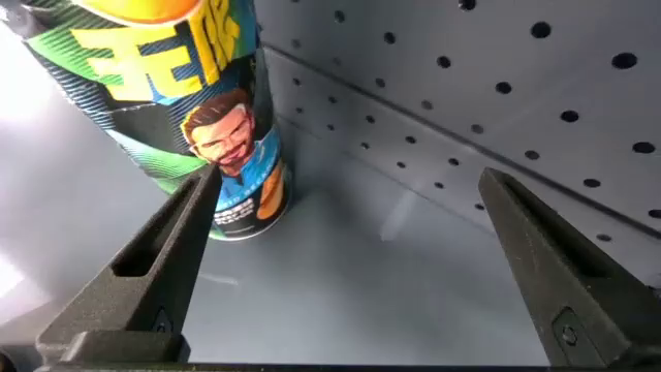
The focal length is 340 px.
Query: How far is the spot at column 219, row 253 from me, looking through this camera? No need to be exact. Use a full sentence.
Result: The distance from the camera to the spot at column 219, row 253 comes out to 19 centimeters.
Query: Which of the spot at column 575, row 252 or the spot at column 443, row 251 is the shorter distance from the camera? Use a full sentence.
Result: Of the two, the spot at column 575, row 252 and the spot at column 443, row 251, the one nearest the camera is the spot at column 575, row 252.
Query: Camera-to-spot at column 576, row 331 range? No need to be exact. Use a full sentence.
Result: The spot at column 576, row 331 appears at a camera distance of 7 centimeters.
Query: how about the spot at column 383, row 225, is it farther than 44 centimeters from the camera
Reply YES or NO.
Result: NO
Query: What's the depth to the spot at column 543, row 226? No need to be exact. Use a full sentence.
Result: Seen from the camera, the spot at column 543, row 226 lies at a depth of 9 centimeters.
